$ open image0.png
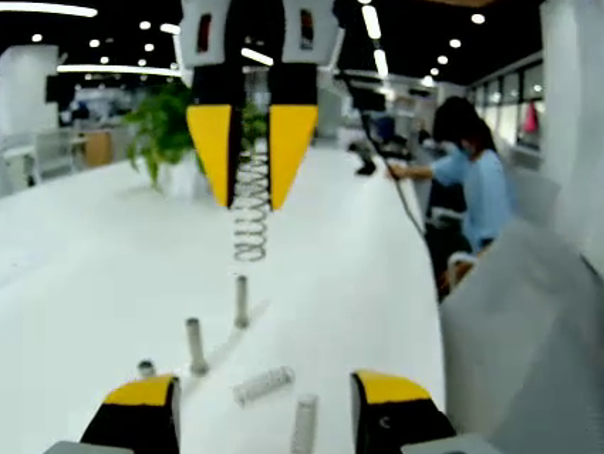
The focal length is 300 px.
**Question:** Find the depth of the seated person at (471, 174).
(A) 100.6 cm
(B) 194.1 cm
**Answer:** A

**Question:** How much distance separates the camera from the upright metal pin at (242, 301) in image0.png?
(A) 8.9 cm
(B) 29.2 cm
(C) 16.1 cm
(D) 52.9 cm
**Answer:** B

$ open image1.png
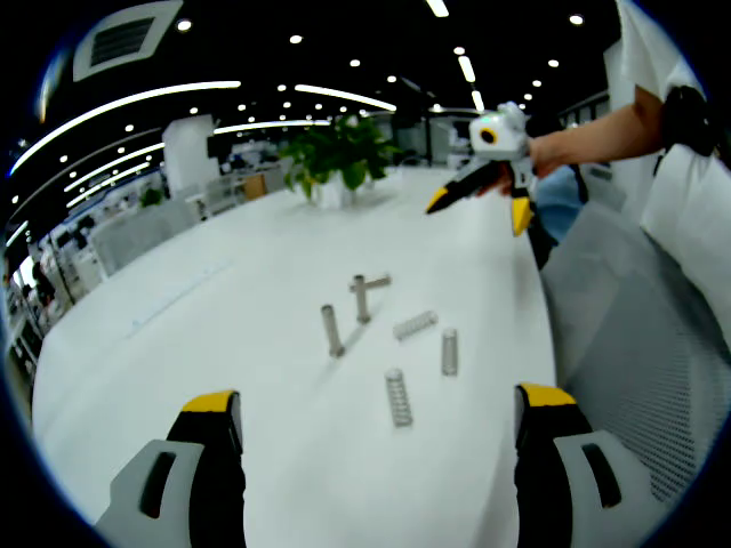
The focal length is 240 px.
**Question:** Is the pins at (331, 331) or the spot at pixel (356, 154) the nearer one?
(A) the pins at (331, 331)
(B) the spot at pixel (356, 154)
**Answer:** A

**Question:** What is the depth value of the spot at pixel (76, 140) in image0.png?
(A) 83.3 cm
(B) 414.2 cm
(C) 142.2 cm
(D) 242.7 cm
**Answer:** D

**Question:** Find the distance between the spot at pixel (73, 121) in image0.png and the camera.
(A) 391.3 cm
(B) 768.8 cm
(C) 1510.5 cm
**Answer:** A

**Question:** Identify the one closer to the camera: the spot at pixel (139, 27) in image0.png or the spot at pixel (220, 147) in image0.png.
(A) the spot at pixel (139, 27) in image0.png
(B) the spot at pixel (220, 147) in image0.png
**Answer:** B

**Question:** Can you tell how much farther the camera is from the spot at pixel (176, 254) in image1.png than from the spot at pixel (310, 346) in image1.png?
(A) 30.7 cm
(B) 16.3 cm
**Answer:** A

